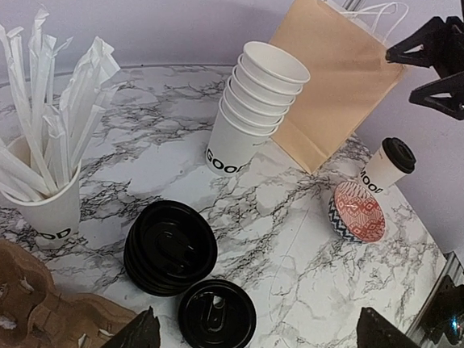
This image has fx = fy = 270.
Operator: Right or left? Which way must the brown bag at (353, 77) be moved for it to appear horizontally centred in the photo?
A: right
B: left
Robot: B: left
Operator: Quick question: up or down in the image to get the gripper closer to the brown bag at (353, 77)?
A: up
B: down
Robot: A: up
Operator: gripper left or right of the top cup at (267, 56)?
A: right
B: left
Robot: B: left
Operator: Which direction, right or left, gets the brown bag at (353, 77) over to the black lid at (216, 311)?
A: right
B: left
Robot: B: left
